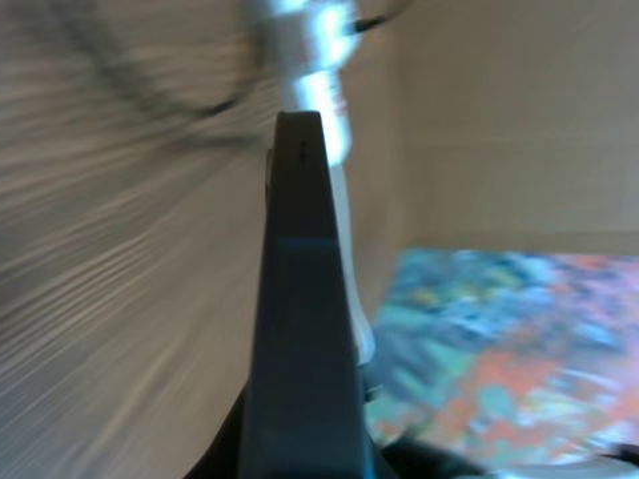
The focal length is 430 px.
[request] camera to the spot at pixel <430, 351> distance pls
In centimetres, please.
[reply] Its depth is about 103.0 centimetres.
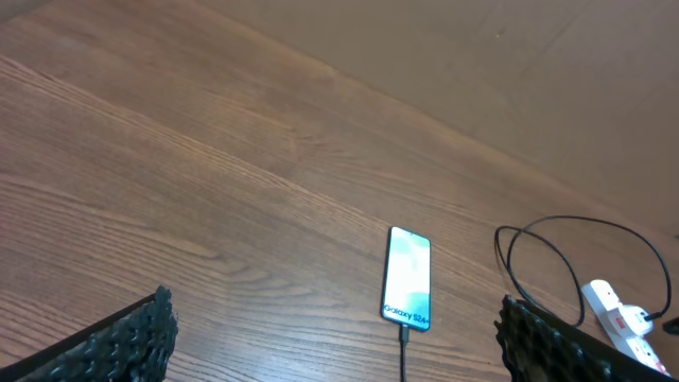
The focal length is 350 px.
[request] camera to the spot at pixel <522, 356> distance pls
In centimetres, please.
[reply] Its depth is about 8.7 centimetres.
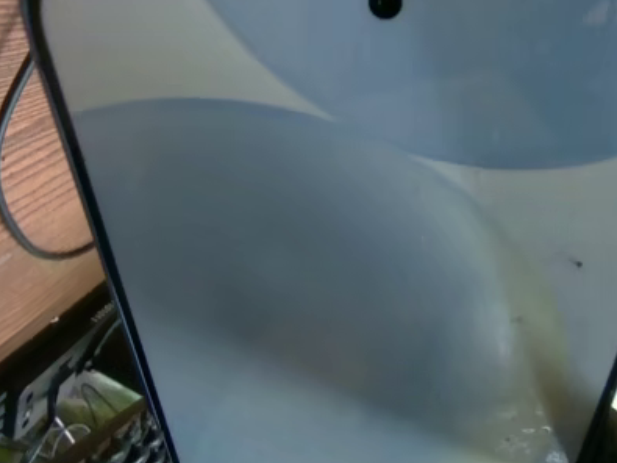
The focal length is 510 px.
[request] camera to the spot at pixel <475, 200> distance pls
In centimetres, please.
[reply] Its depth is about 6.3 centimetres.
